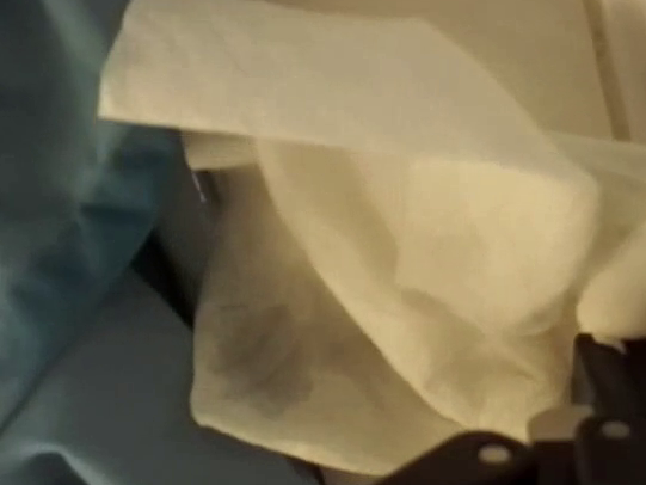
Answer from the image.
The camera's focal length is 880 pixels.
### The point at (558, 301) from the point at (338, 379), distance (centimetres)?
roughly 4.8 cm

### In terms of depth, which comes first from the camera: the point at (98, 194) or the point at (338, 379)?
the point at (98, 194)

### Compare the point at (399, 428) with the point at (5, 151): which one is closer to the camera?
the point at (5, 151)

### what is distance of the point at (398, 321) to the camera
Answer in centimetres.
roughly 16.1 cm

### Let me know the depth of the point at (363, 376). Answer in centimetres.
roughly 17.5 cm

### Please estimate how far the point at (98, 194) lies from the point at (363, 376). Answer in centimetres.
roughly 6.1 cm

